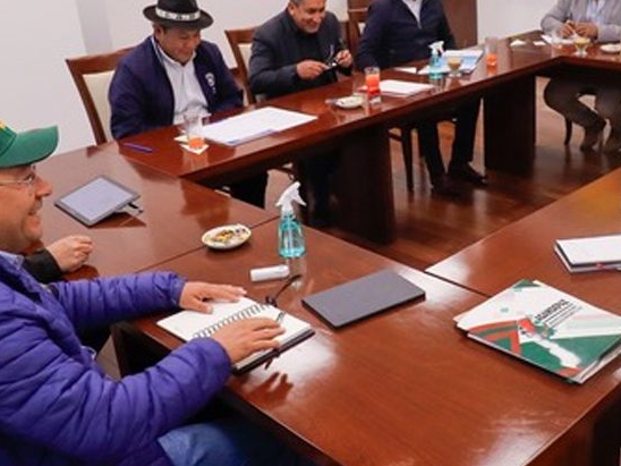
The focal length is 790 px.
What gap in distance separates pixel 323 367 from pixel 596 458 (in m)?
0.62

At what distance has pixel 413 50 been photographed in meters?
4.13

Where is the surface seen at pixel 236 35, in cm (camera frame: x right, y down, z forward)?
(-34, -96, 398)

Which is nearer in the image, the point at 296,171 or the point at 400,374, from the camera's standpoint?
the point at 400,374

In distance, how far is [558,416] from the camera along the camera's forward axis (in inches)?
46.1

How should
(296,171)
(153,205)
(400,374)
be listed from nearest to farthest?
1. (400,374)
2. (153,205)
3. (296,171)

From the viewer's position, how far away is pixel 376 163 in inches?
133

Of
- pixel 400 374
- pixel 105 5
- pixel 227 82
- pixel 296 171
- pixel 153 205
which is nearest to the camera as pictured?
pixel 400 374

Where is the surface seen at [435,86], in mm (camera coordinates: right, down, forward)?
(541, -629, 3385)

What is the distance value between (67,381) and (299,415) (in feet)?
1.13

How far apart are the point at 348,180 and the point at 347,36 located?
6.16ft

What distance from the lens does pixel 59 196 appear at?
7.88 feet

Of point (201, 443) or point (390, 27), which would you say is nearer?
point (201, 443)

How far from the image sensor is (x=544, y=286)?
156 cm

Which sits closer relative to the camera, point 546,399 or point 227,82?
point 546,399

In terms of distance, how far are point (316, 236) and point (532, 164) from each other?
256 cm

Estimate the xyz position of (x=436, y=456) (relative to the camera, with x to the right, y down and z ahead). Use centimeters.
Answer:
(18, 32, 114)

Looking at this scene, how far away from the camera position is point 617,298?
4.98 ft

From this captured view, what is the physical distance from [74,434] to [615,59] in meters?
3.24

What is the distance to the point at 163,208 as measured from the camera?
7.37 ft

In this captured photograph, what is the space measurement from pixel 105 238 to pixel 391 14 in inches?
96.8

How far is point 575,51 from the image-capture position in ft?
12.9

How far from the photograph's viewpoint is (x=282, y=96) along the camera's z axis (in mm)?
3409
